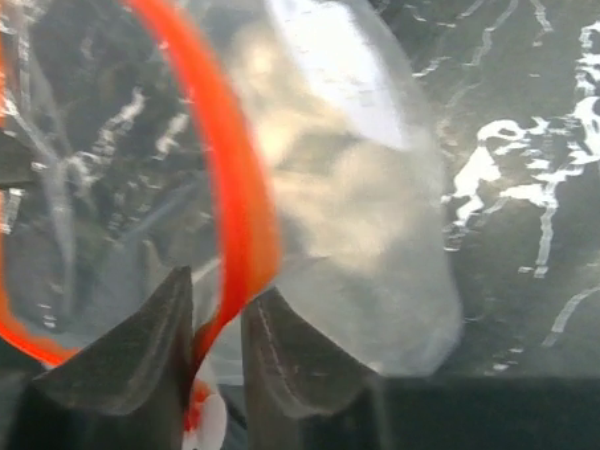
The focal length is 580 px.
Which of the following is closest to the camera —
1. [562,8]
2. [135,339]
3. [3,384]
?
[3,384]

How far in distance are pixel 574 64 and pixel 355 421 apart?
0.351 metres

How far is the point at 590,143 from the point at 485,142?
2.14 inches

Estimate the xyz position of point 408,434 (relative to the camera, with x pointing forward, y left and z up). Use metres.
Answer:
(0.034, -0.006, -0.012)

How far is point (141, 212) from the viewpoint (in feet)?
1.211

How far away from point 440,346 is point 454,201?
0.280 feet

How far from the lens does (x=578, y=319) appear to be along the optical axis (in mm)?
344

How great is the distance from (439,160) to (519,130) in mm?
47

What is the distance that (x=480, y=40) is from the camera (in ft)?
1.131

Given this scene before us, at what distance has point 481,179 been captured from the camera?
348mm

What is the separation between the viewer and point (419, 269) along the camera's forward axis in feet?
1.153

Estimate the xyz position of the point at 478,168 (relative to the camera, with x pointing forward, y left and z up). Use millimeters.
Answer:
(348, -102, 33)

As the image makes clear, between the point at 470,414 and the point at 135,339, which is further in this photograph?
the point at 135,339

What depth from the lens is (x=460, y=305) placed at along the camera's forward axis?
1.155ft

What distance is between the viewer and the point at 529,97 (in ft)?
1.124

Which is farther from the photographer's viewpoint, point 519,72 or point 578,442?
point 519,72

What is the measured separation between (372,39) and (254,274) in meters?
0.254

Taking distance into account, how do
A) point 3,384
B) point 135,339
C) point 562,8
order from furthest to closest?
point 562,8 → point 135,339 → point 3,384

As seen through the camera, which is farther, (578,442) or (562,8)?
(562,8)

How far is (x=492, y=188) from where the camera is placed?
34.7 centimetres

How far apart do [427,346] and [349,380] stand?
0.285m

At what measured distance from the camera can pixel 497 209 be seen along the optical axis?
34.7 cm

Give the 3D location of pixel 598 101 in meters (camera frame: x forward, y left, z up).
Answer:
(0.338, -0.163, 0.069)
